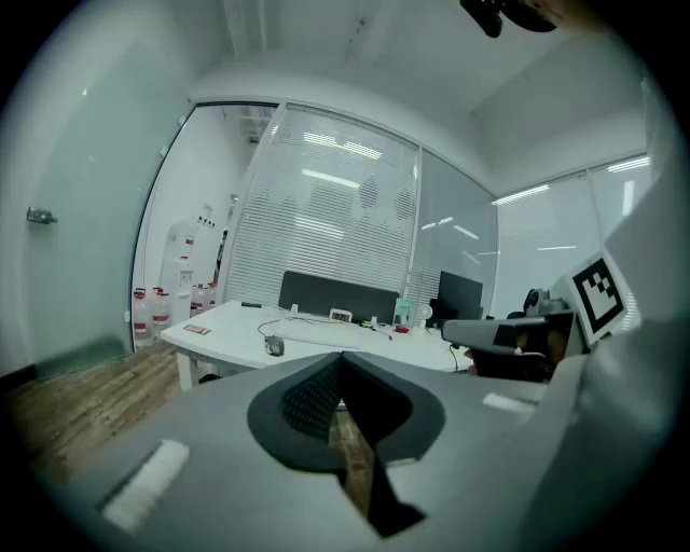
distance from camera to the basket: not in frame
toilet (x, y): not in frame
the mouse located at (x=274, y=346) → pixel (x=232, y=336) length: 179 millimeters
